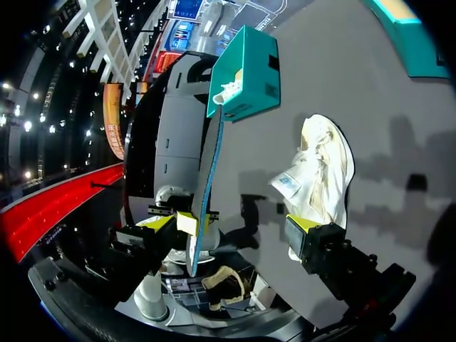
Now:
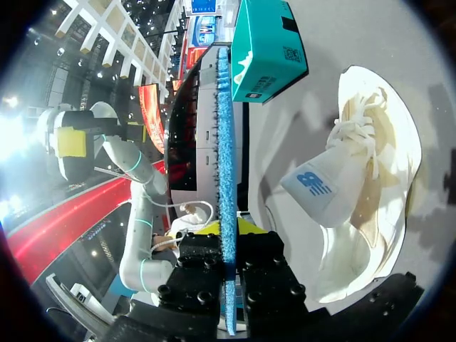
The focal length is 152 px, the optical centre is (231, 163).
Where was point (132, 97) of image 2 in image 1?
[96, 93]
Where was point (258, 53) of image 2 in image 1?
[246, 87]
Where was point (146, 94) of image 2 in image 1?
[110, 93]
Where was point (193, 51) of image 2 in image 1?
[163, 55]
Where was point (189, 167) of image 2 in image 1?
[146, 174]
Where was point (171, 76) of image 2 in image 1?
[136, 77]
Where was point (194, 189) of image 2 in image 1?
[151, 196]
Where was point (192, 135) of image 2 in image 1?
[152, 141]
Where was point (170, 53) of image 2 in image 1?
[141, 53]
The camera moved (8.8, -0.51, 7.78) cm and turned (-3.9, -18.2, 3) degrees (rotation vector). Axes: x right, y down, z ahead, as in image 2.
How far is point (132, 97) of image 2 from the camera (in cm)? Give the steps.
In image 1: (96, 93)
Lens distortion: too large to triangulate
Depth ~ 441.8 cm
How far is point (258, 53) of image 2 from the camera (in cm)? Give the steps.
In image 1: (246, 87)
Lens distortion: too large to triangulate
Depth ~ 25.7 cm
